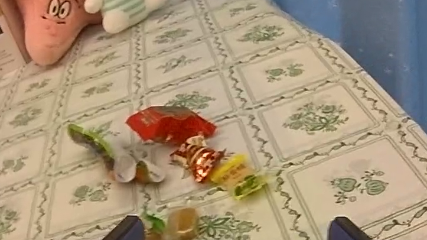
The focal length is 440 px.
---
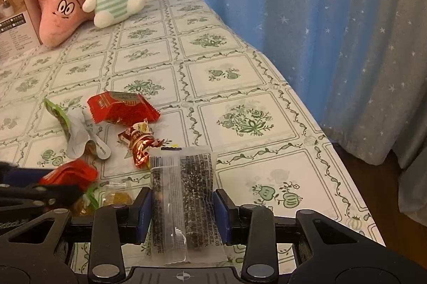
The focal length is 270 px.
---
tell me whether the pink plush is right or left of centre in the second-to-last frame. left
